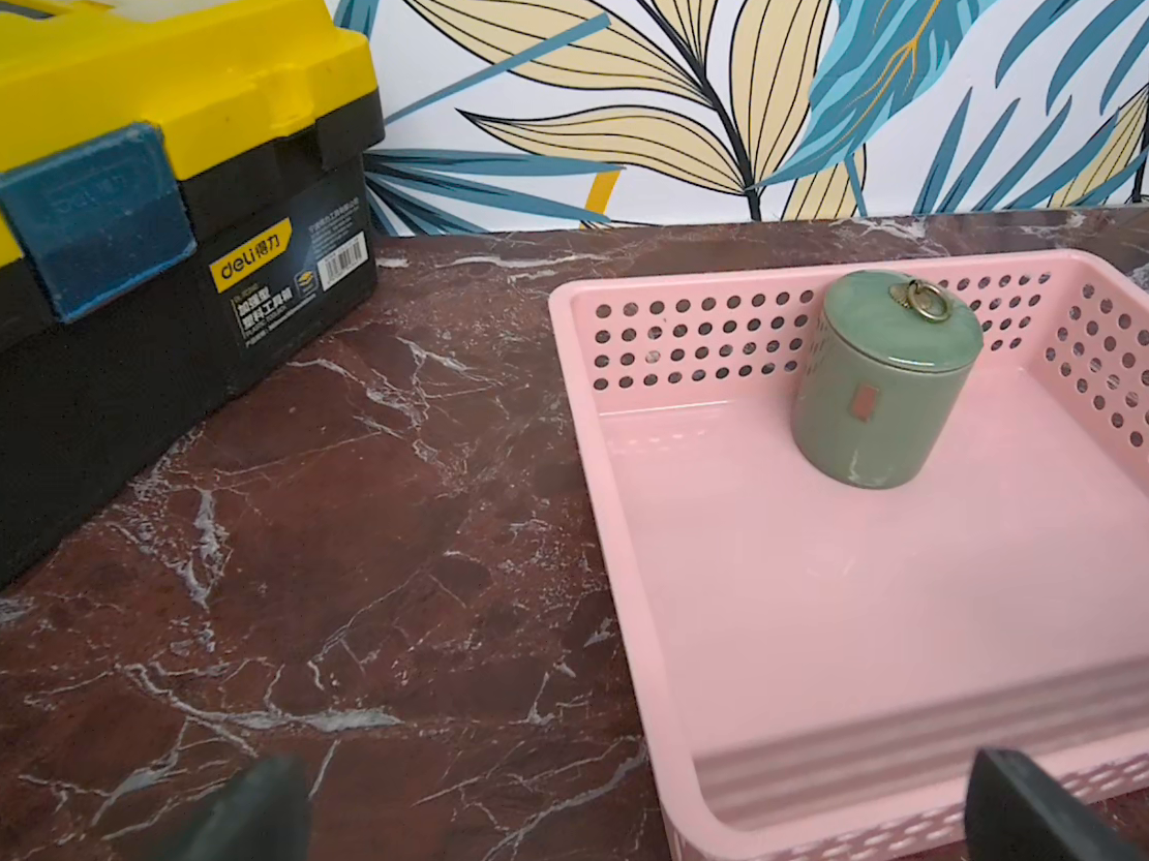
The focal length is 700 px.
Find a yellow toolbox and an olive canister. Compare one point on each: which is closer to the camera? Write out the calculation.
Yellow toolbox: at (5, 211), depth ~ 24.8 cm
Olive canister: at (895, 348), depth ~ 33.4 cm
Comparison: 24.8 < 33.4
Closer: yellow toolbox
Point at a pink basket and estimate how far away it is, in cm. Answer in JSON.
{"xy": [1143, 607], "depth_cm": 34.1}
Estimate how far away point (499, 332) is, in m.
0.465
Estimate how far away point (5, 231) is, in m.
0.250
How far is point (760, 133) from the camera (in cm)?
60.4
